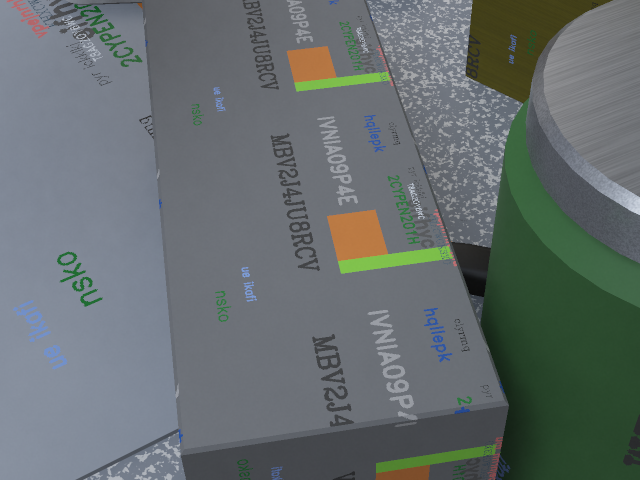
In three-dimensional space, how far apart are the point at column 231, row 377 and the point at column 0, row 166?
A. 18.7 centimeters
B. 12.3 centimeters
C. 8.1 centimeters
A. 18.7 centimeters
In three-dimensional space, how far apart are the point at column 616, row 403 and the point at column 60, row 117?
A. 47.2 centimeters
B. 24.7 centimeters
B. 24.7 centimeters
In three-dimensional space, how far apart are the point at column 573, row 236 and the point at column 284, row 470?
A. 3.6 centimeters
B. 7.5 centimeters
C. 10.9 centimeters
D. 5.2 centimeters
B. 7.5 centimeters
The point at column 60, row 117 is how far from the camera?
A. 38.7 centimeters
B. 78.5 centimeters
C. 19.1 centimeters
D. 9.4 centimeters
A. 38.7 centimeters
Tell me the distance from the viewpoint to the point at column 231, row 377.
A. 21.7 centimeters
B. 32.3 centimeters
A. 21.7 centimeters
